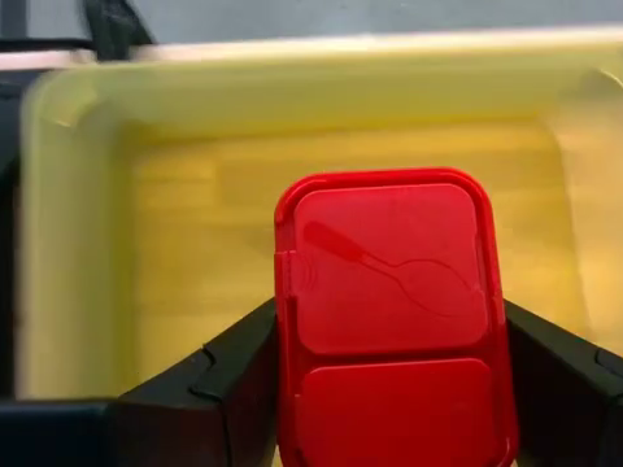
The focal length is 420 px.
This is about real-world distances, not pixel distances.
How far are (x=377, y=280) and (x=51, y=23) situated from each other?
256mm

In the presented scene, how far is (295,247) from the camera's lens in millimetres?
85

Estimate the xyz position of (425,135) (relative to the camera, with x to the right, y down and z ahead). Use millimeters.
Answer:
(62, -54, 226)

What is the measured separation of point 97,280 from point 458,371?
6.91 inches

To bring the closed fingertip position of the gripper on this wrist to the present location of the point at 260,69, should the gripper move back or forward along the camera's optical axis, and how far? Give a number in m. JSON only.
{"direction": "forward", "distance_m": 0.066}

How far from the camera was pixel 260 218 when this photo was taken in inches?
8.85

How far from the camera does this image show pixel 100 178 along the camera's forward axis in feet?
0.677

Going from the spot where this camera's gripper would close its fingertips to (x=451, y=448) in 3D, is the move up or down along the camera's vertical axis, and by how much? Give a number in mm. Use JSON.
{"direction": "down", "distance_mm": 19}

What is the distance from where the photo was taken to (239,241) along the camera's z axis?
0.735 feet

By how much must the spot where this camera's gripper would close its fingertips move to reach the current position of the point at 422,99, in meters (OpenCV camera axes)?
(0.034, -0.085, 0.092)

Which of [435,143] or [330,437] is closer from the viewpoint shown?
[330,437]

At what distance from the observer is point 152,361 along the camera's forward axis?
21.7 cm

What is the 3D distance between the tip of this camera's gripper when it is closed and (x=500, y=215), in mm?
143

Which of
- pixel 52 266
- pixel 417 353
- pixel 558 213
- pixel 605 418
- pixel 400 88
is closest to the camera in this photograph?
pixel 605 418

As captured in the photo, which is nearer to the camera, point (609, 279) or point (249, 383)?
point (249, 383)

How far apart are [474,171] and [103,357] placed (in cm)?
20.7

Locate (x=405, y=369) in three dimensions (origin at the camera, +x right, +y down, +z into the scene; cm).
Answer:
(1.8, 2.5, 7.7)

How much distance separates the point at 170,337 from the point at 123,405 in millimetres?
191

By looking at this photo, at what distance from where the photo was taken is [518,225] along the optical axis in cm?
22.0

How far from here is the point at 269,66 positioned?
0.172 m

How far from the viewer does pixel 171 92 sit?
18.3 cm

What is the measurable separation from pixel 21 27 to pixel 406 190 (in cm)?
25.8

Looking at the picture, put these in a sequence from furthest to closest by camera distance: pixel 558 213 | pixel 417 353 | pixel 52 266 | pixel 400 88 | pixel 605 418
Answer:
pixel 558 213
pixel 400 88
pixel 52 266
pixel 417 353
pixel 605 418

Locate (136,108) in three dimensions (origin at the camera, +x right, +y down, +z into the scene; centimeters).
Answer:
(-7.6, -5.5, 19.2)

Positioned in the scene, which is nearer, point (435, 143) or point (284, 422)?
point (284, 422)

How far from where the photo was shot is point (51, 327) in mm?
165

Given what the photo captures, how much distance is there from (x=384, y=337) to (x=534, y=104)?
0.183 m
